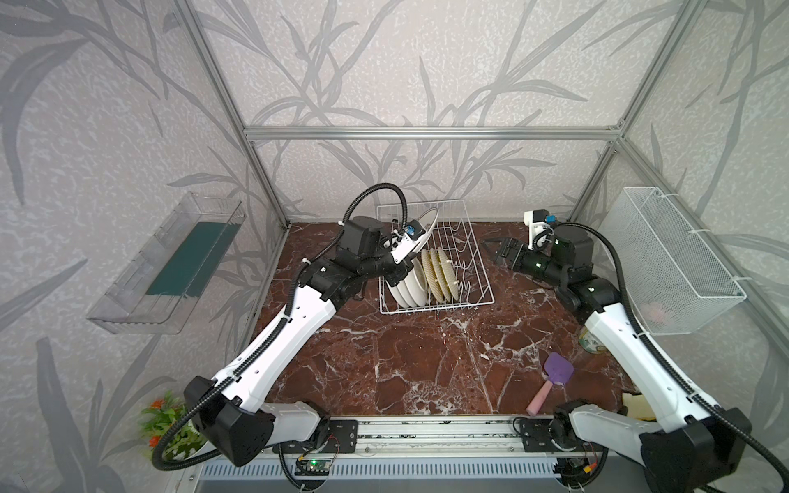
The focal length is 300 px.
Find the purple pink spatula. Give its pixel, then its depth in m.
(557, 369), 0.838 m
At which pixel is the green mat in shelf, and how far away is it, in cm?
(208, 245), 66.8 cm
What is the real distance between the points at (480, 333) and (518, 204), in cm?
57.6
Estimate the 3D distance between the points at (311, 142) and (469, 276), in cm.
70.7
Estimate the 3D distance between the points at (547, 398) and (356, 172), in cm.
93.2
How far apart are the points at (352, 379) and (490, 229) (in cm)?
74.8
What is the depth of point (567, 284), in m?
0.567
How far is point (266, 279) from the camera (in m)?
1.113
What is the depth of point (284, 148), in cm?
102.2
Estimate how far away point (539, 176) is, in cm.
113.0
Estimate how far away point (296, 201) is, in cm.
119.5
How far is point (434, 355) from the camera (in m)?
0.890
